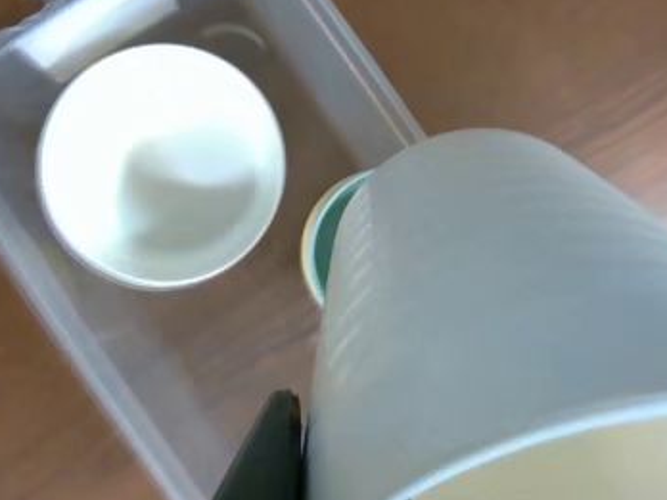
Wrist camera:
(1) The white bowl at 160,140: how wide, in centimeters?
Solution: Roughly 12.2 centimeters
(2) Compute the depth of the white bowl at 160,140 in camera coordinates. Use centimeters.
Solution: Roughly 35.4 centimeters
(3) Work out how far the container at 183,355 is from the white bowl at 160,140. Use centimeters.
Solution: Roughly 12.9 centimeters
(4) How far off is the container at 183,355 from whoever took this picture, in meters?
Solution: Roughly 0.373 meters
